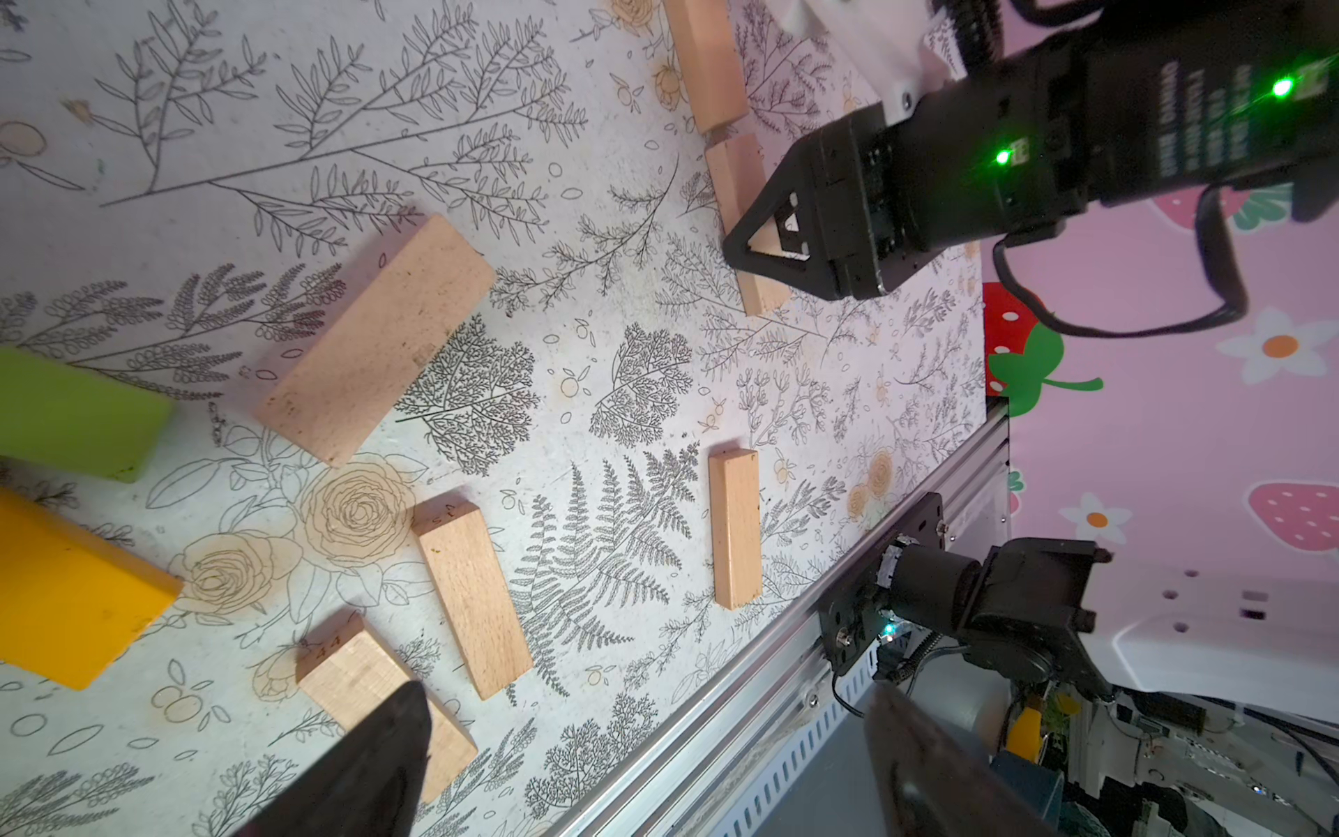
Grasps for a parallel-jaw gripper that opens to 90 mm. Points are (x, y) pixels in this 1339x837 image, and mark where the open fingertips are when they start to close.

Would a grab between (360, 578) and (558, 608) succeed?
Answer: Yes

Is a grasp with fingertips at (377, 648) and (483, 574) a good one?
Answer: No

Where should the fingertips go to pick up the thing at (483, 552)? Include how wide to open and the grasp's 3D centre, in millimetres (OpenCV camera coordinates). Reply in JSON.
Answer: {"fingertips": [[414, 629], [523, 568]], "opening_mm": 47, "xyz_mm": [-77, 65, 200]}

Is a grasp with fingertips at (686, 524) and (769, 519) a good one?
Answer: Yes

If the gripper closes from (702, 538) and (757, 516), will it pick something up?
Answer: Yes

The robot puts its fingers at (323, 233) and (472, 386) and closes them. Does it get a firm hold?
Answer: Yes

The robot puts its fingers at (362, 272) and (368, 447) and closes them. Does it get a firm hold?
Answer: No

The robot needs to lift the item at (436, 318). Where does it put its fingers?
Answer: [[316, 282], [446, 387]]

